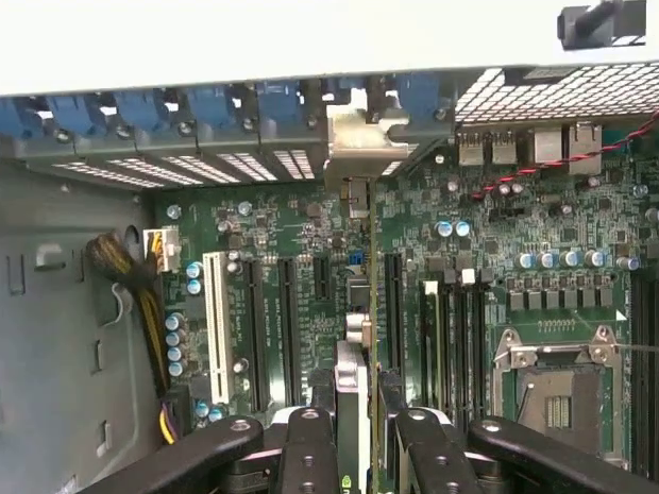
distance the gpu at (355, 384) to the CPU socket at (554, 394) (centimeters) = 17.2
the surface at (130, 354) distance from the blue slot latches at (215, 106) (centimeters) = 15.7
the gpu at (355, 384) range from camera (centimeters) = 13.4
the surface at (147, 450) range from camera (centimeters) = 23.1
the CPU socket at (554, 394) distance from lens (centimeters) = 24.4
